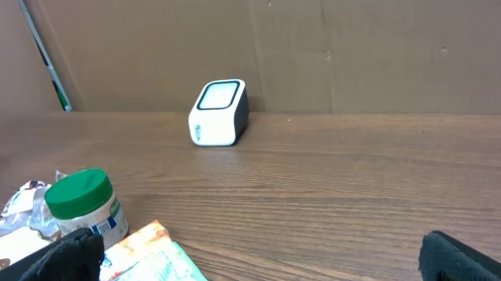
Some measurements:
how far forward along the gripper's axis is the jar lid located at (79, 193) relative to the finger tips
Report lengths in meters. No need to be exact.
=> 0.21 meters.
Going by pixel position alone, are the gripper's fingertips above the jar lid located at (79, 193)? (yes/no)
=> No.
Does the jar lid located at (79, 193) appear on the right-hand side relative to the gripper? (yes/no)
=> No.
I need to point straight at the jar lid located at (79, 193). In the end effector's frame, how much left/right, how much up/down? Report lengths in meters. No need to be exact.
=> Left: 0.20 meters and down: 0.14 meters.
